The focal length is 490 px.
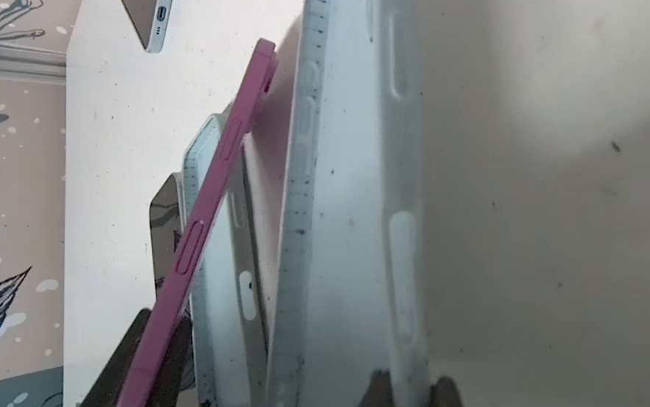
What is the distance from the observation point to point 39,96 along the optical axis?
931 mm

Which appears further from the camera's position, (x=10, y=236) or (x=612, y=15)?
(x=10, y=236)

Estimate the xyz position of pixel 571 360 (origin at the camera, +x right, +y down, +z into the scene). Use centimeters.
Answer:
(6.1, 3.6, 12.1)

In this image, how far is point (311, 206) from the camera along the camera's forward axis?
0.159 meters

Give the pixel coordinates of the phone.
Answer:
(202, 236)

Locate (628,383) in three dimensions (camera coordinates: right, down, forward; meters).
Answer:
(0.069, 0.038, 0.108)

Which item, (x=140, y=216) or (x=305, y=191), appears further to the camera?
(x=140, y=216)

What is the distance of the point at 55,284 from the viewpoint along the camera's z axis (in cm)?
88.2

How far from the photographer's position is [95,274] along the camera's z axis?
2.080ft

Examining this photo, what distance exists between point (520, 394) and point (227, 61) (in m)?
0.240

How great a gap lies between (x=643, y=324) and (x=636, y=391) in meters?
0.014

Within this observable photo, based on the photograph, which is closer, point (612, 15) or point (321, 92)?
point (612, 15)

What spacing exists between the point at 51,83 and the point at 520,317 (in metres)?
0.990

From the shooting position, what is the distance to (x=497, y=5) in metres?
0.131

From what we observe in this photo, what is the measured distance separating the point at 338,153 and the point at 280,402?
2.63 inches

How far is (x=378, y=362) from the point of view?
116mm

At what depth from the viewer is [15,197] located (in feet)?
2.906

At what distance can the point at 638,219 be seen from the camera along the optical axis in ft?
0.337
